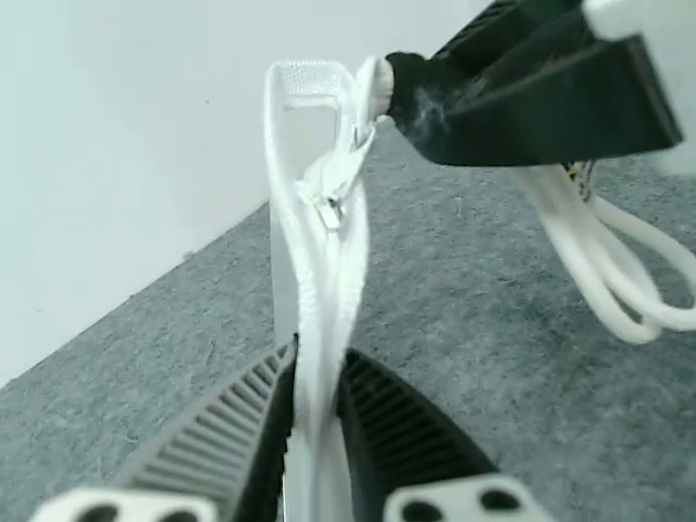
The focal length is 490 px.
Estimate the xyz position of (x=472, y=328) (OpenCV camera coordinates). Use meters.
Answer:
(0.071, 0.036, 0.280)

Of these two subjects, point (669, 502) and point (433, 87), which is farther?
point (669, 502)

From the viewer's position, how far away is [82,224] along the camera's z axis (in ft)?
1.394

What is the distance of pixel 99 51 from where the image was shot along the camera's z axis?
0.391 m

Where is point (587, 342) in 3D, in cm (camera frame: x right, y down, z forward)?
(12.3, 3.9, 25.2)

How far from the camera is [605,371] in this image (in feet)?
0.783

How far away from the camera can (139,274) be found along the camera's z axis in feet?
1.496

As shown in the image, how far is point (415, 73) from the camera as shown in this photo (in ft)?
0.427

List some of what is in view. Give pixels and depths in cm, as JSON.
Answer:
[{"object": "zipper slider", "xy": [332, 206], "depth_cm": 12.4}, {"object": "pouch", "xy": [315, 271], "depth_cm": 11.7}]

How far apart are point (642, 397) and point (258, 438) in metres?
0.204

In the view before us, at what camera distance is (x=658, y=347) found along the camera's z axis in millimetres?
238

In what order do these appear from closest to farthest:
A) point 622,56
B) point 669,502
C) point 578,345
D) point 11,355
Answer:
point 622,56 < point 669,502 < point 578,345 < point 11,355

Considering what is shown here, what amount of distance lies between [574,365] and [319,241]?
181mm

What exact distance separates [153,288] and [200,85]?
189mm

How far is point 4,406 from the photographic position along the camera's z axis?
1.169ft

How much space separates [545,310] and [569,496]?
0.100 m

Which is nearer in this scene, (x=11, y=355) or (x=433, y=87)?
(x=433, y=87)

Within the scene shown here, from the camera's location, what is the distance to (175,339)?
0.349 m
